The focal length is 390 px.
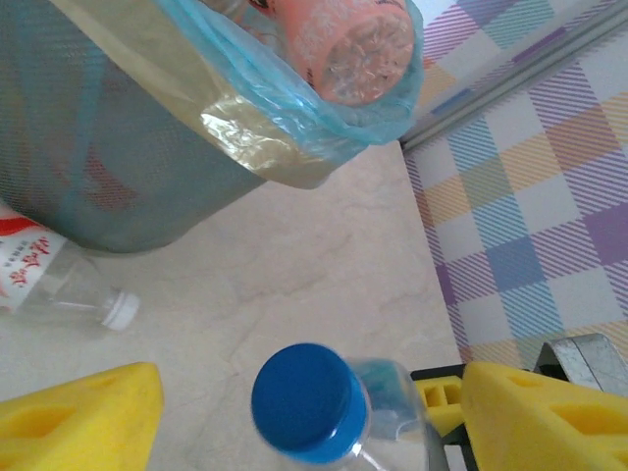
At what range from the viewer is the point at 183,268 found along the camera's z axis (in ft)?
1.326

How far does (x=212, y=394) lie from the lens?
377 millimetres

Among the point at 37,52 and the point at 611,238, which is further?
the point at 611,238

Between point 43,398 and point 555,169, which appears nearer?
point 43,398

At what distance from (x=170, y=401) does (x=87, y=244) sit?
158mm

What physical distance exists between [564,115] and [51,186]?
2.596 feet

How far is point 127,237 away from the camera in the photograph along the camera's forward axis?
319 mm

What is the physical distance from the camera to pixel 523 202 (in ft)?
2.388

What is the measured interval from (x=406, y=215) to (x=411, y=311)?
20.1 cm

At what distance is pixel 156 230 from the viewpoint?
1.035 ft

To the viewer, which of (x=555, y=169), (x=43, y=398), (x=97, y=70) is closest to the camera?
(x=43, y=398)

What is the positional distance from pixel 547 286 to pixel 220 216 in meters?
0.591

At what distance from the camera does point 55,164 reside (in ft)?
0.762

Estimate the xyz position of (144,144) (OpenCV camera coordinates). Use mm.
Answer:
(-85, -48, 198)

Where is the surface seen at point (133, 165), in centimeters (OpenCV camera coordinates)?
(-9.9, -4.0, 21.7)

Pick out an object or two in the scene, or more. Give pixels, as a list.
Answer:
- blue cap (309, 400)

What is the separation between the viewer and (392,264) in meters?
0.670

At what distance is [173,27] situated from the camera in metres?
0.122
